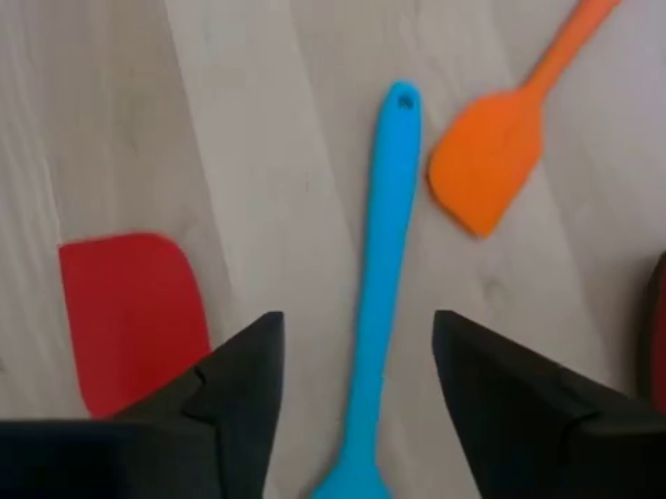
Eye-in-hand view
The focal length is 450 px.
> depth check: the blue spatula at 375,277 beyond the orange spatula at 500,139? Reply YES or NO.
NO
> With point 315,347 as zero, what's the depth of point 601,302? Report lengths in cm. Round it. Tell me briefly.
Estimated 4 centimetres.
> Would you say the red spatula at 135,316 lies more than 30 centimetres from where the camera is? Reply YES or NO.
NO
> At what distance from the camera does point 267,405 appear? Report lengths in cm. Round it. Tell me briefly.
Around 8 centimetres.
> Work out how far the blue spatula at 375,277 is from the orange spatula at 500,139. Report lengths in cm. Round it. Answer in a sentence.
That's roughly 8 centimetres.
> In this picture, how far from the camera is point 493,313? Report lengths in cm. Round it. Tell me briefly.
Approximately 18 centimetres.
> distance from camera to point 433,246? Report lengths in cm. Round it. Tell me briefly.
17 centimetres.
